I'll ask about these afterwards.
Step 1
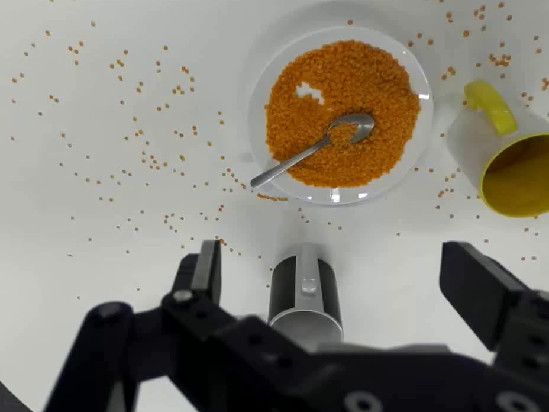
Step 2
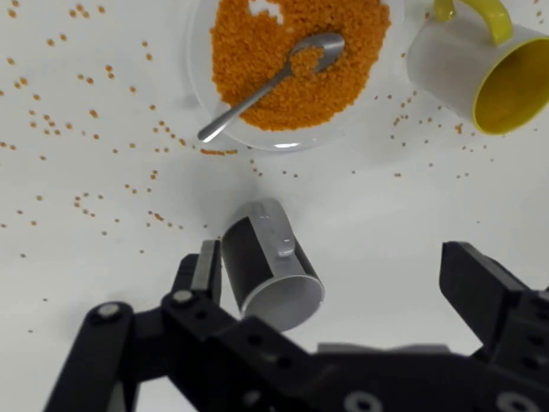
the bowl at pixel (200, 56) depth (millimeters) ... 316
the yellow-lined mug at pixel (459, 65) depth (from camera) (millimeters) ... 335
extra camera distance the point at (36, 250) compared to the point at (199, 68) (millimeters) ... 60
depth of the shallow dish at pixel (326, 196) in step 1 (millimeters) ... 464
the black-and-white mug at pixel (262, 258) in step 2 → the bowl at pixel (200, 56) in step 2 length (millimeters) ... 191
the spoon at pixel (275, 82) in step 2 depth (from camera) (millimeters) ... 345
